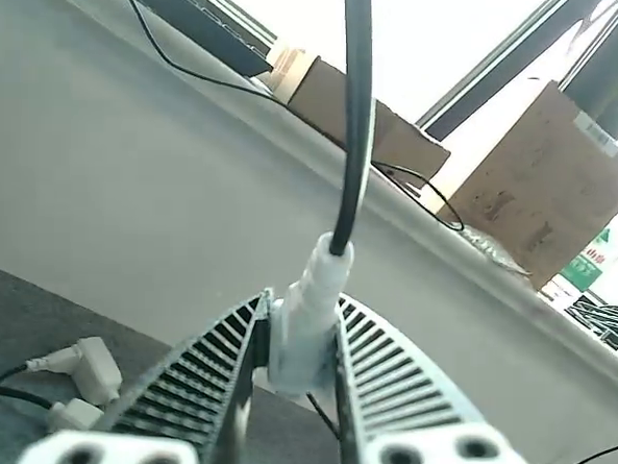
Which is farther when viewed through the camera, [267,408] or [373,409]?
[267,408]

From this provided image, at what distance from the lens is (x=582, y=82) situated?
0.57 m

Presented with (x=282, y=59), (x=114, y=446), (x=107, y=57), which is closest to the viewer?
(x=114, y=446)

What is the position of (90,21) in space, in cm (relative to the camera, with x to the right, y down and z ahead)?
(-15.9, -15.3, 34.2)

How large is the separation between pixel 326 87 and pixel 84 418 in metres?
0.31

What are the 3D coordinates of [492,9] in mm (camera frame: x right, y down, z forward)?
(257, -311, 666)

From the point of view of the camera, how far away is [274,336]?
12.0 centimetres

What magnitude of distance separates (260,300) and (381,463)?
0.06 meters

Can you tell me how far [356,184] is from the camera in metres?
0.10

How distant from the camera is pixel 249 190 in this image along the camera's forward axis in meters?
0.43

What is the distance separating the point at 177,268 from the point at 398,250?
0.730ft

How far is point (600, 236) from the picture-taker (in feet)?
1.99

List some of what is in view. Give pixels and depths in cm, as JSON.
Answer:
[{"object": "white two-prong plug", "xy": [307, 332], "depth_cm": 11.5}]

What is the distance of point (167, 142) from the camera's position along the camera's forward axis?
40.4cm

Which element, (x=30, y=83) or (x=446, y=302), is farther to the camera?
(x=446, y=302)

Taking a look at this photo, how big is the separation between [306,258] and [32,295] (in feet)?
0.85

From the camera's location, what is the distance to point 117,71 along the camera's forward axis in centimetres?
37.0

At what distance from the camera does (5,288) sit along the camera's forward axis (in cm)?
42.5
